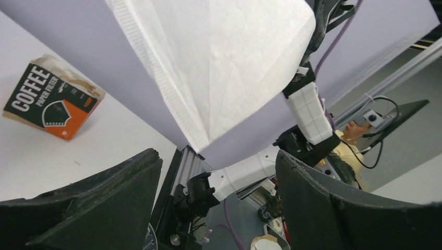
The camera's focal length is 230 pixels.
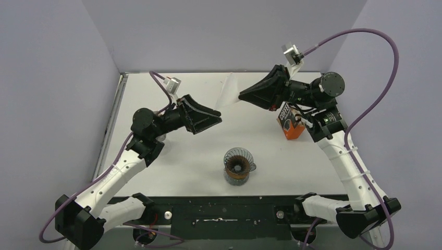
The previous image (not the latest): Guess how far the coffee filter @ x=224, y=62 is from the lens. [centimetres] about 10.8 cm
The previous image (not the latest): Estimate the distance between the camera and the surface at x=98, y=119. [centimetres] about 64.1 cm
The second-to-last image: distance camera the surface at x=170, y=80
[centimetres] about 10.0 cm
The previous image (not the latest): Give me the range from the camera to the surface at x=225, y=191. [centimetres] about 54.4 cm
